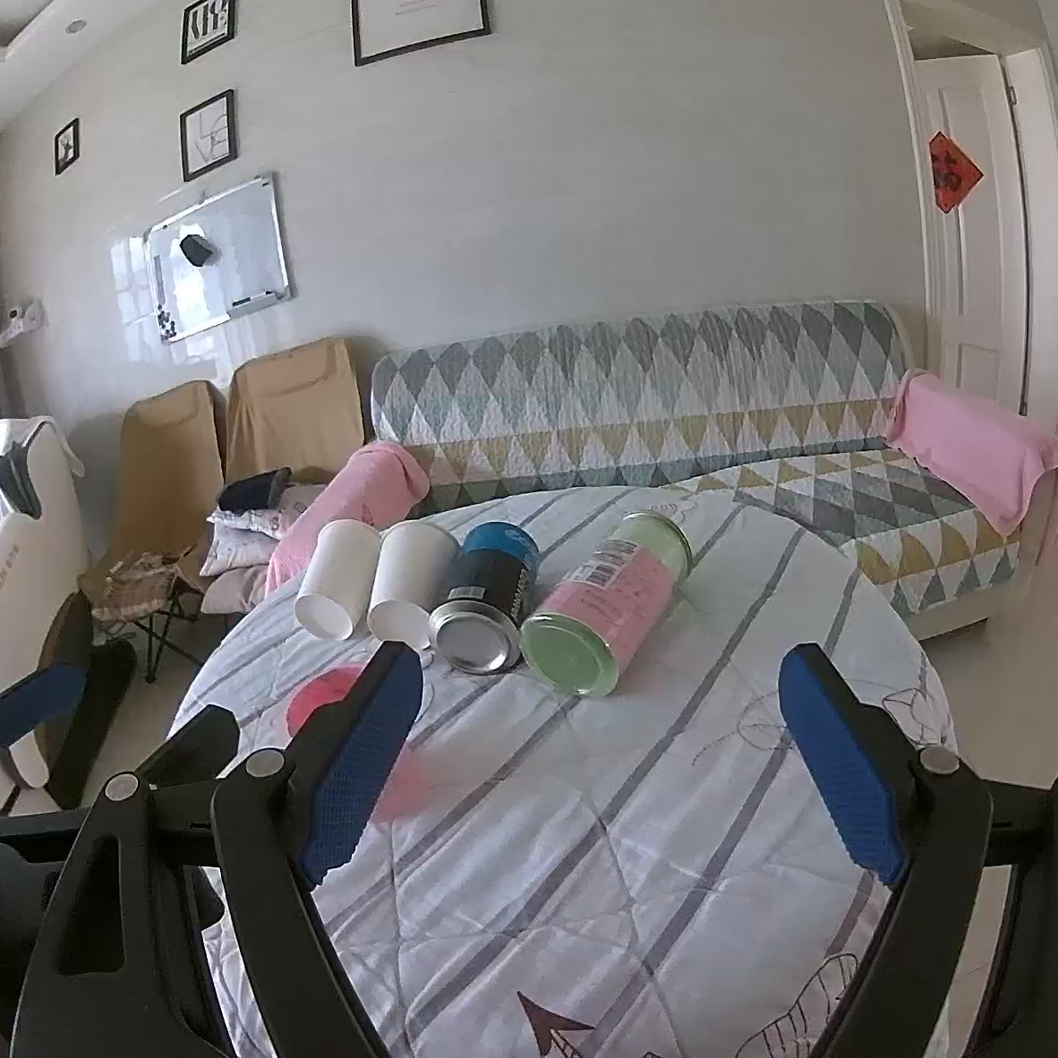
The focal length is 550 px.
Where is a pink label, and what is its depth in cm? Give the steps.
Pixel: (619, 591)
Edge pixels: (578, 568), (653, 624)
Apparent span = √((653 − 578)² + (624 − 568)²) = 94 px
Actual span ≈ 5.9 cm
Depth = focal length × actual span / apparent span = 550 × 5.9 / 94 = 34.5 cm
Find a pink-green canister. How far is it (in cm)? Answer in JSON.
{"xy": [590, 627], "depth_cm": 29.9}
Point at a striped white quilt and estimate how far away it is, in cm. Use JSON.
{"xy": [630, 874], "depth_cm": 20.8}
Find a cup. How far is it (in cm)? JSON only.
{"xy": [331, 603], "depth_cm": 38.1}
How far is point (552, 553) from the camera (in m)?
0.482
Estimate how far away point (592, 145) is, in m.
1.326
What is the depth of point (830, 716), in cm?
8.7
